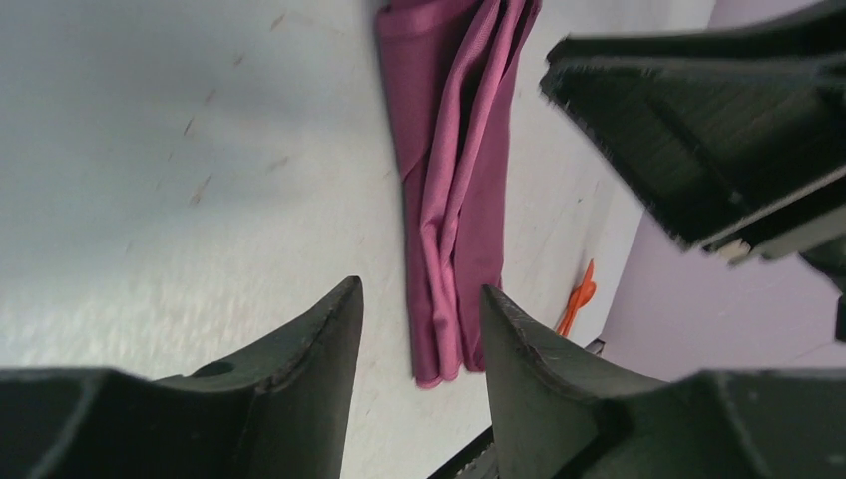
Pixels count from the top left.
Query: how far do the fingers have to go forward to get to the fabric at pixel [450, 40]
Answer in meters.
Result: 0.103 meters
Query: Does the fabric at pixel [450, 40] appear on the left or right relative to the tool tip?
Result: Right
